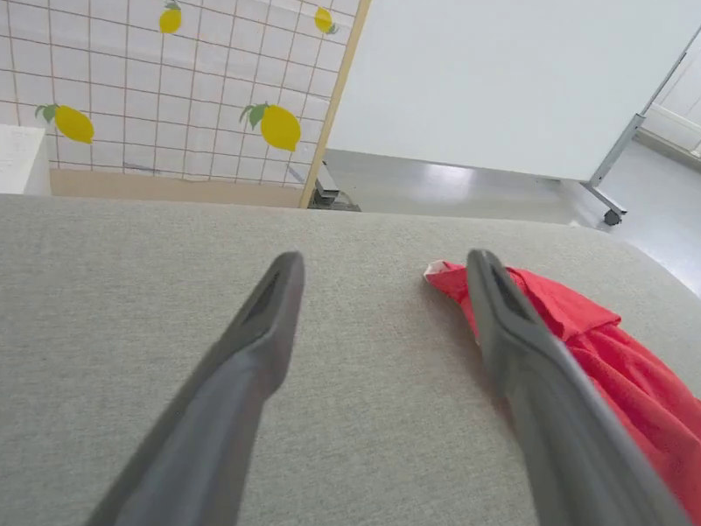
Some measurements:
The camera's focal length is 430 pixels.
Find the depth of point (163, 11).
approximately 609 mm
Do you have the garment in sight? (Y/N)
Y
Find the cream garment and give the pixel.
no cream garment in view
